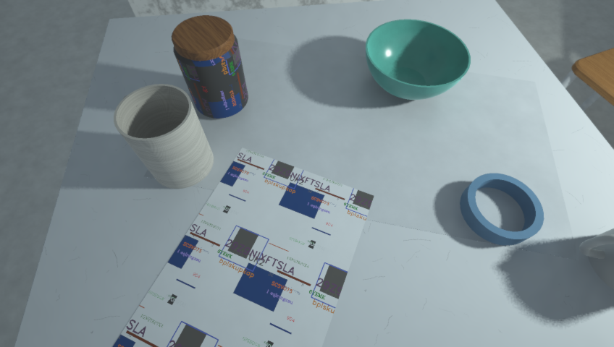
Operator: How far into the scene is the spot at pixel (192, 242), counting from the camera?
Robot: 405 millimeters.
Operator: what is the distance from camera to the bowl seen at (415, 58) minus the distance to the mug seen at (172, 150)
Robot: 204 millimeters.
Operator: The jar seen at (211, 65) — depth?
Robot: 419 millimeters.
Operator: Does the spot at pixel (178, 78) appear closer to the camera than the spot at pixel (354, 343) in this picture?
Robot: No.
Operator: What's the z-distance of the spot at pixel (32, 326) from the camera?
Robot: 352 millimeters.
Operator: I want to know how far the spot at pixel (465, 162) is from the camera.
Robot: 477 millimeters.
